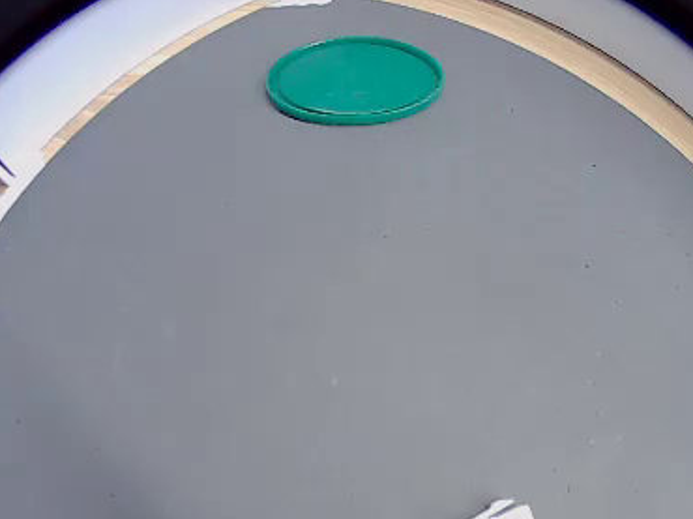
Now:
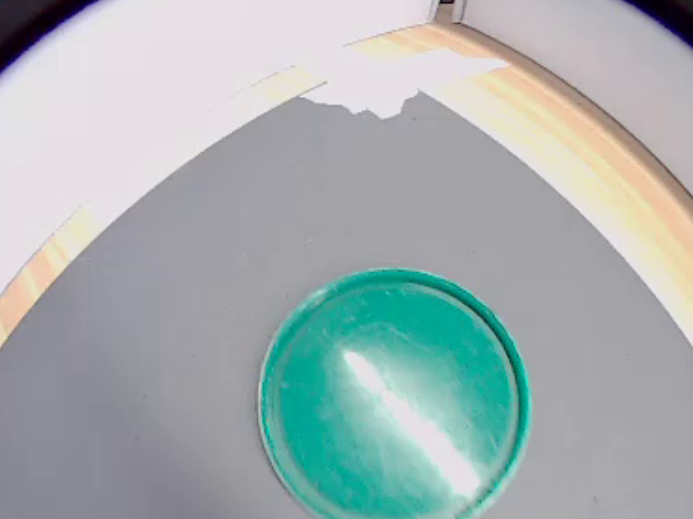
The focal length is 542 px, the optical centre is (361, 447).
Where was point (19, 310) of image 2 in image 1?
[79, 127]
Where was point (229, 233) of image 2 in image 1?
[236, 51]
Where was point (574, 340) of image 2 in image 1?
[468, 56]
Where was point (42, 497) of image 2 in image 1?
[94, 193]
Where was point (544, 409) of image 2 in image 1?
[458, 76]
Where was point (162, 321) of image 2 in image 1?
[196, 87]
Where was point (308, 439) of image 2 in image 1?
[303, 95]
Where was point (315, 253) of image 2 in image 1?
[293, 46]
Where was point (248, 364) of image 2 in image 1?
[258, 84]
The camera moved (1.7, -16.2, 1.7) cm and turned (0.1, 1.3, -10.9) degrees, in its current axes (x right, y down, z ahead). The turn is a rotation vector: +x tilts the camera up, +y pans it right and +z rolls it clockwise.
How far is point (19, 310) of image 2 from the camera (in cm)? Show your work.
In image 1: (79, 127)
Lens distortion: too large to triangulate
Depth by eye ≈ 17.4 cm
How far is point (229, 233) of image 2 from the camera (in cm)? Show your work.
In image 1: (236, 51)
Lens distortion: too large to triangulate
Depth by eye ≈ 17.9 cm
